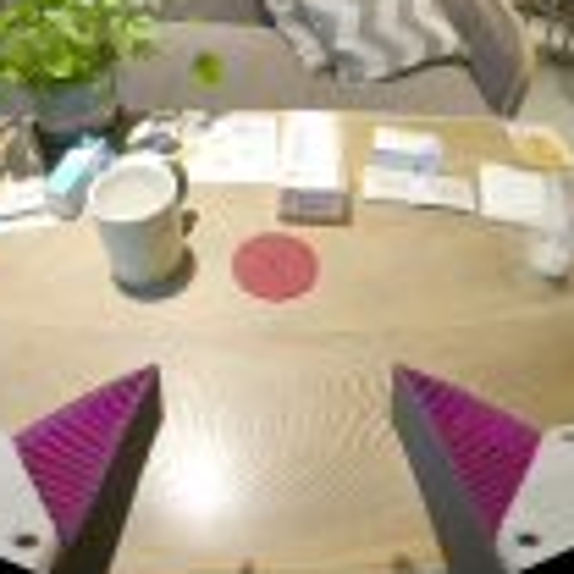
Between pixel <85, 339> and pixel <91, 471>, how far is it in m? A rough figure will do.

Around 0.37 m

For this photo, is pixel <57, 394> or pixel <521, 184> closer to the camera?

Pixel <57, 394>

how far away is pixel <549, 85> from the camera in this shot
Report lengths in m. A rough figure will do.

Around 2.32 m

In terms of distance from the camera, does pixel <85, 339> exceed pixel <499, 52>?

No

Could you figure out which of pixel <91, 471> and pixel <355, 179> is farther away?

Pixel <355, 179>

